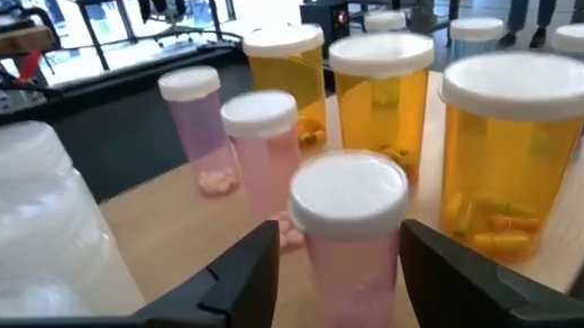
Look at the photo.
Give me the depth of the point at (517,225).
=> 13.2 centimetres
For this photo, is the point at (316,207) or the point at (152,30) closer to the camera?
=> The point at (316,207)
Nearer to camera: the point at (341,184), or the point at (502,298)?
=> The point at (502,298)
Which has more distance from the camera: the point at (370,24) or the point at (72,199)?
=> The point at (370,24)
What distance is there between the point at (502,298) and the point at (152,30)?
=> 345.9 centimetres
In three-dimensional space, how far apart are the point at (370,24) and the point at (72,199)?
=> 21.1 centimetres
